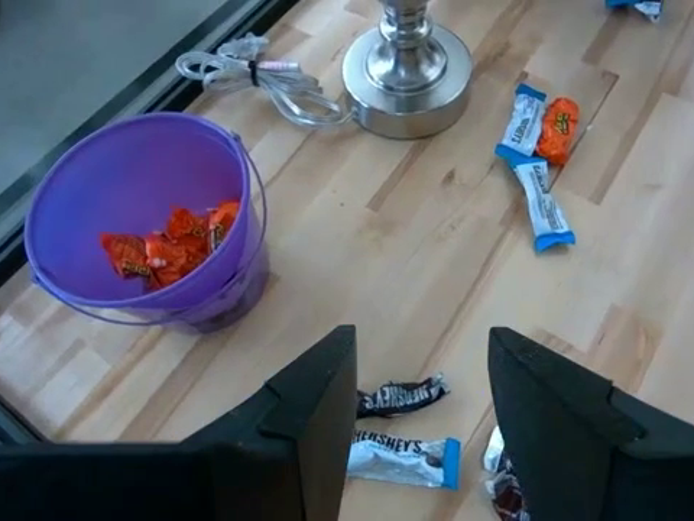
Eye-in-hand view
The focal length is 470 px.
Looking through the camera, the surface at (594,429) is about 6 centimetres away.
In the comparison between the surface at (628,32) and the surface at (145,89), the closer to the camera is the surface at (628,32).
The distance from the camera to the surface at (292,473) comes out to 6 centimetres.
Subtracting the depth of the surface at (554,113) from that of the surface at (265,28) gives 11 centimetres.
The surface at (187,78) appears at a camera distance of 49 centimetres.
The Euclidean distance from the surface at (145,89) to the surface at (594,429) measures 201 centimetres.
